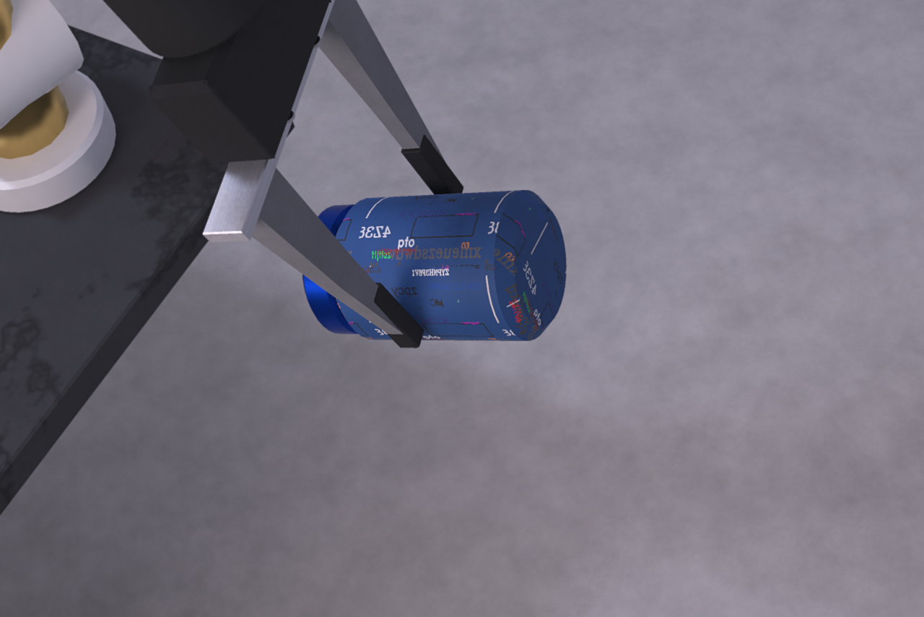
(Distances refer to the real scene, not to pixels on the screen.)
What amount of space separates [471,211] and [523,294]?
0.134 feet

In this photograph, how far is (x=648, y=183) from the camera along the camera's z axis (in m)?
1.824

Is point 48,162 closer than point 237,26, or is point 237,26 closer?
point 237,26

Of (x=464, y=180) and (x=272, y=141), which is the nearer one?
(x=272, y=141)

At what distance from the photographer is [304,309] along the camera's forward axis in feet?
5.838

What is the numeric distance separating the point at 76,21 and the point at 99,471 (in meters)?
0.806

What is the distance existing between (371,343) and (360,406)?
9.2cm

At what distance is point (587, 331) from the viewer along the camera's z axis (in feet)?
5.609

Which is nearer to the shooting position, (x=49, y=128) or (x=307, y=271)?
(x=307, y=271)

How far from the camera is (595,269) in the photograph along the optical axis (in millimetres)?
1759

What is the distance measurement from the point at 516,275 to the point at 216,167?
0.512 m

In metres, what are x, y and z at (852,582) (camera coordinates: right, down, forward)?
(0.430, 0.302, 1.494)

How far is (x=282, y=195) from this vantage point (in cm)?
48.8

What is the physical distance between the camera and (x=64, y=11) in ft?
7.040

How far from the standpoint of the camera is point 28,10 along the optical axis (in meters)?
0.924

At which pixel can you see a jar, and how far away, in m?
(452, 264), 0.557 m

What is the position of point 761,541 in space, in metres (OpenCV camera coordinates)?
(0.339, 0.263, 1.532)

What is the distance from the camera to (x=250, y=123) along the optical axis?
1.507 feet
